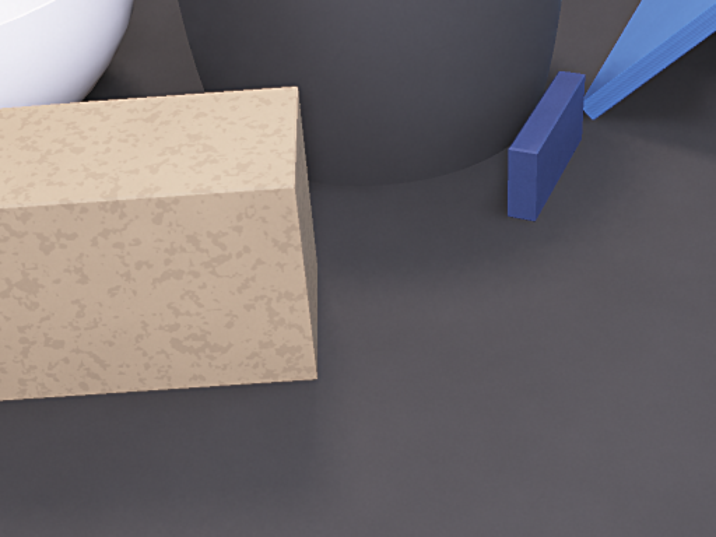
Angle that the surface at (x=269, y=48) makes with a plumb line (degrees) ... 3 degrees
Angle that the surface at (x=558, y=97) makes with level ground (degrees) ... 1 degree
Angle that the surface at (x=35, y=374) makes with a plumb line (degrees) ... 0 degrees
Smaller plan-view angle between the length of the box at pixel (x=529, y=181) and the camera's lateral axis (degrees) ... 66 degrees
